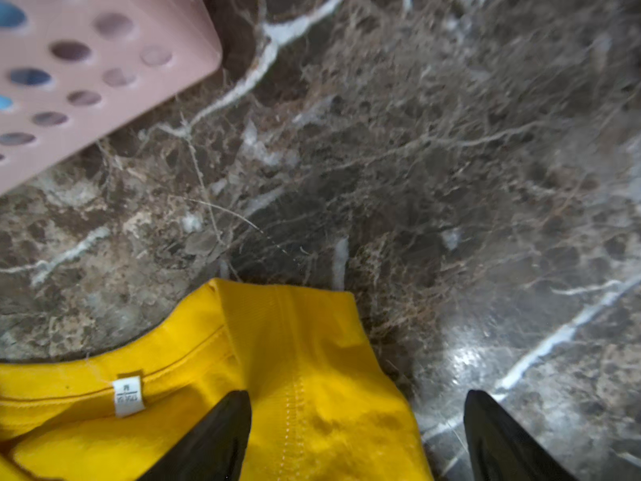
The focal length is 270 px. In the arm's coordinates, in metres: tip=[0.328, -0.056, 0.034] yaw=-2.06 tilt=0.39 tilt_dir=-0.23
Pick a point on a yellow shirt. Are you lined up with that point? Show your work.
Yellow shirt: at (334, 421)
Spot straight below the gripper: (356, 391)
Offset right in the image ≈ -0.008 m
Offset up in the image ≈ -0.011 m
Image right, in the arm's axes = (cos(yaw), sin(yaw)) = (cos(-2.06), sin(-2.06)) = (-0.470, -0.883)
Image up, in the arm's axes = (-sin(yaw), cos(yaw)) = (0.883, -0.470)
Move = offset right * image right + offset up * image up = -0.008 * (-0.470, -0.883) + (-0.011) * (0.883, -0.470) = (-0.006, 0.012) m
Target = tip + move = (0.328, -0.056) + (-0.006, 0.012) = (0.322, -0.044) m
Distance to move = sqrt((-0.006)^2 + 0.012^2) = 0.013 m
Lined up (within 0.02 m)? 0.013 < 0.02, so yes
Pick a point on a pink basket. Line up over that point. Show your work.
Pink basket: at (75, 64)
Spot straight below the gripper: (356, 391)
Offset right in the image ≈ -0.075 m
Offset up in the image ≈ 0.097 m
Image right, in the arm's axes = (cos(yaw), sin(yaw)) = (cos(-2.06), sin(-2.06)) = (-0.470, -0.883)
Image up, in the arm's axes = (-sin(yaw), cos(yaw)) = (0.883, -0.470)
Move = offset right * image right + offset up * image up = -0.075 * (-0.470, -0.883) + 0.097 * (0.883, -0.470) = (0.121, 0.021) m
Target = tip + move = (0.328, -0.056) + (0.121, 0.021) = (0.449, -0.035) m
Distance to move = sqrt(0.121^2 + 0.021^2) = 0.123 m
Lined up already (within 0.02 m)? 0.123 >= 0.02, so no
